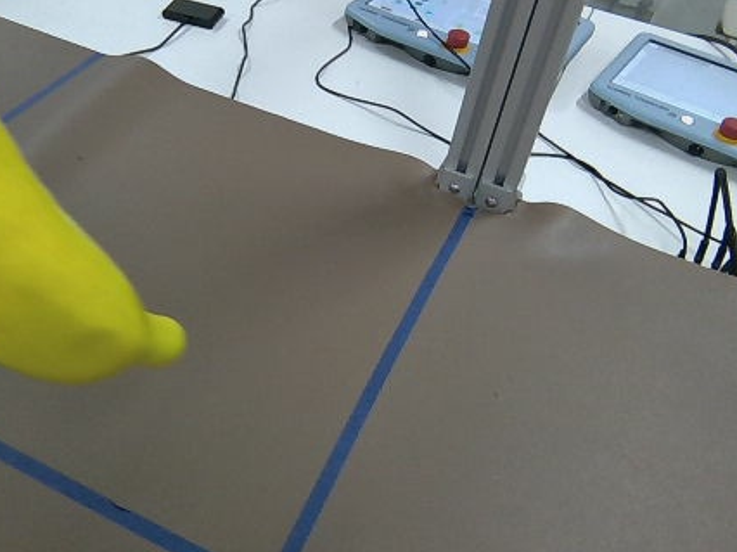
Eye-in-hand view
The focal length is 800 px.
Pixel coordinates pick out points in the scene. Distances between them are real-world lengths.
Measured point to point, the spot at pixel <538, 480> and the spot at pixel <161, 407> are 23.4 cm apart.
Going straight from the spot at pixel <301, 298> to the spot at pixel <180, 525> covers 18.9 cm.
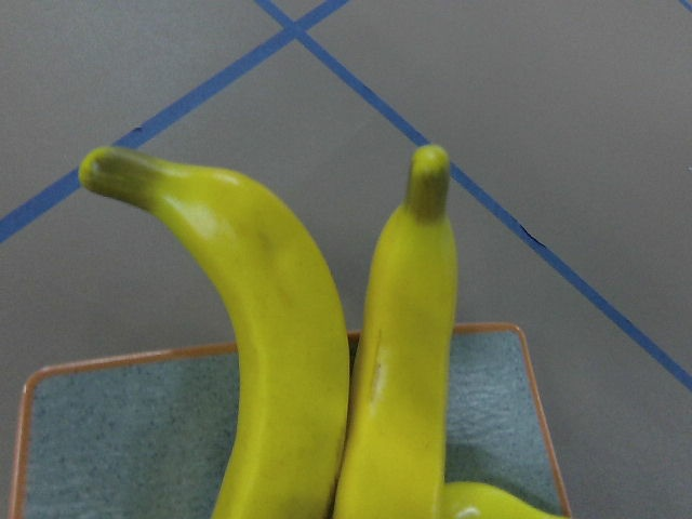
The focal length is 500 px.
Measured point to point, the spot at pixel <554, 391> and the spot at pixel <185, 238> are 24.1 cm apart.
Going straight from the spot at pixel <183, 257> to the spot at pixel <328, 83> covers 15.7 cm.
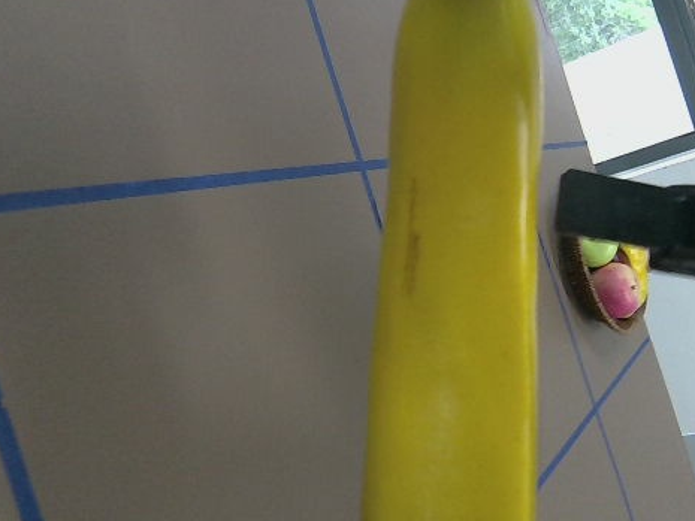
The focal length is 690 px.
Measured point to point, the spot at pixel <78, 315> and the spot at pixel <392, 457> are 32.5 cm apart.
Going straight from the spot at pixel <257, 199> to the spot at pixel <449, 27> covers 43.1 cm.
